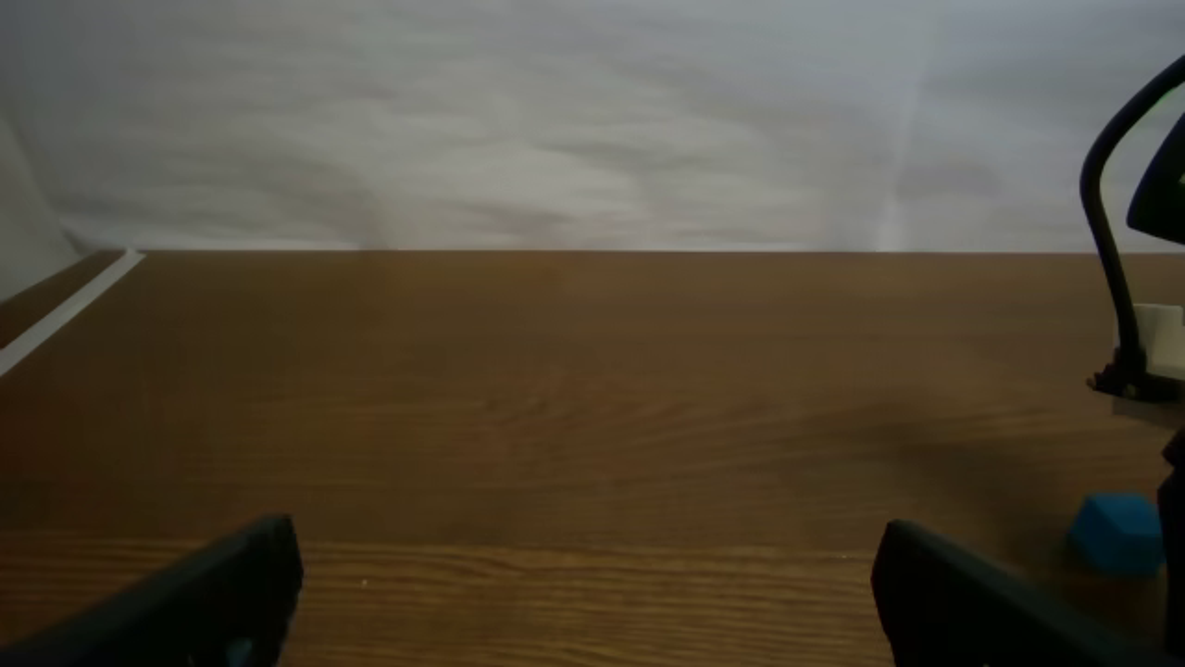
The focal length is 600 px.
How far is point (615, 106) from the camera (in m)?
0.561
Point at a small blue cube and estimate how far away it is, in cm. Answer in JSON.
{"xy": [1117, 538], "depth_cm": 28.0}
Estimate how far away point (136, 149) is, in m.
0.595
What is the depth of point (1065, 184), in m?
0.576
